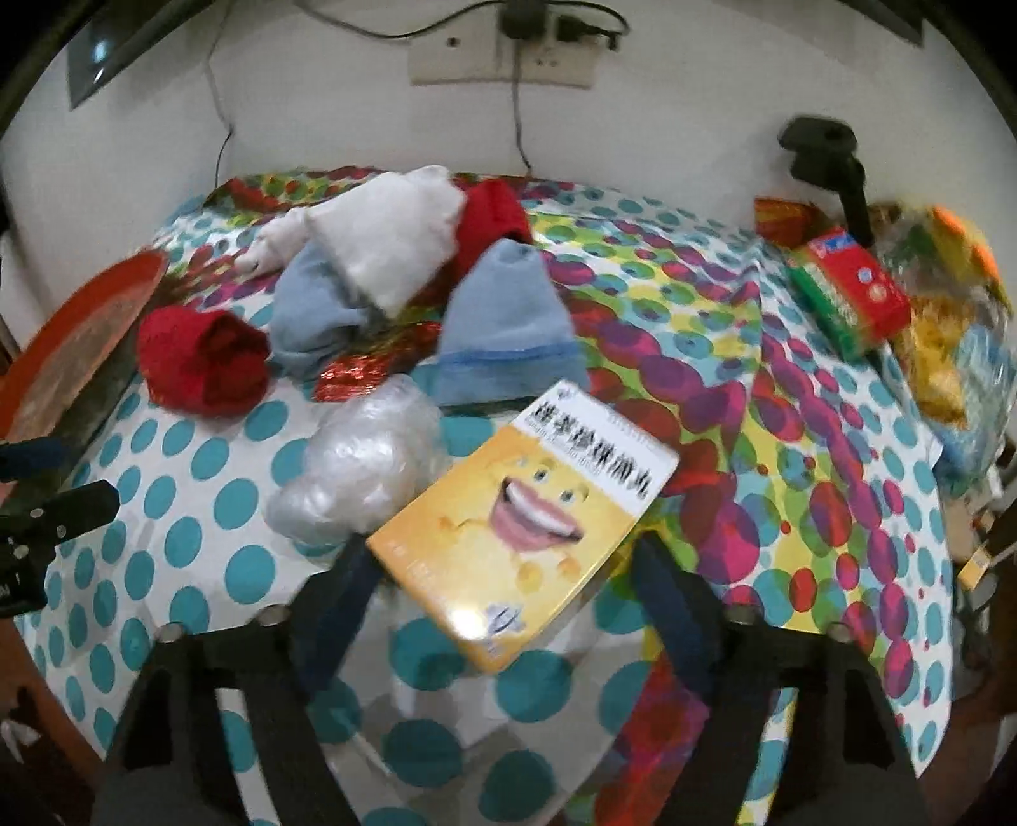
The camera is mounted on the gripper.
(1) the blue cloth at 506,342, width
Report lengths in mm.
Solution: 52mm.
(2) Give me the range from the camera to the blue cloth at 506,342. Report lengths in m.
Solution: 0.148m.
